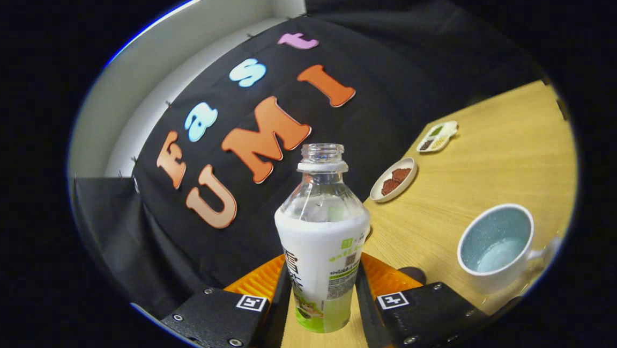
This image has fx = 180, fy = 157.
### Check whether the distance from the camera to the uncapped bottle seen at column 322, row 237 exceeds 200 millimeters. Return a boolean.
False

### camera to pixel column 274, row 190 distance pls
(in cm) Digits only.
71.6

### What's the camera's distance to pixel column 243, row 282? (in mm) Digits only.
88

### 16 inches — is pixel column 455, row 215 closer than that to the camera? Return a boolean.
True

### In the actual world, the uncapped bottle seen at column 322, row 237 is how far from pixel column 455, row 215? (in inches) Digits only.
12.0

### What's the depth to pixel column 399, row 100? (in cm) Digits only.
70.9

